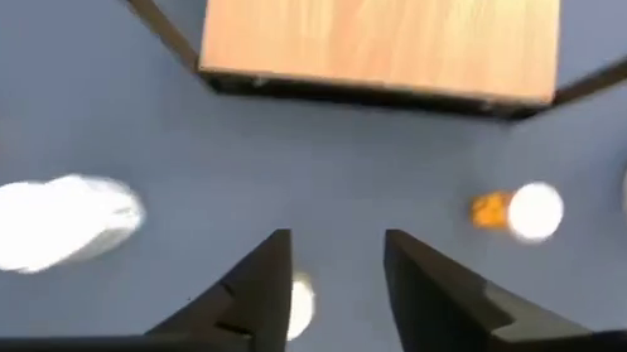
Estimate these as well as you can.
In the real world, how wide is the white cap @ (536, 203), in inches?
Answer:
About 1.1 inches.
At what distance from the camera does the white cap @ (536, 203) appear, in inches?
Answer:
About 7.7 inches.
